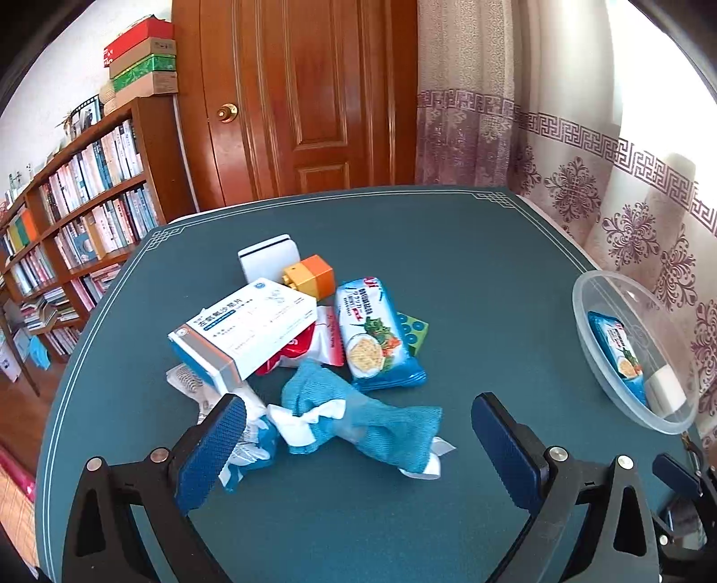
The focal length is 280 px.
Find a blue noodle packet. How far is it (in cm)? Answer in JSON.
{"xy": [379, 361], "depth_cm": 19.1}
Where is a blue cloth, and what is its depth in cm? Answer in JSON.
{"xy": [397, 436], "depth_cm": 14.1}
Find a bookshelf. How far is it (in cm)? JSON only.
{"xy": [160, 185], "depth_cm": 63.2}
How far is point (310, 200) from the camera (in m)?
0.453
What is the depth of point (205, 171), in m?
0.802
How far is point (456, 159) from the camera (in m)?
0.513
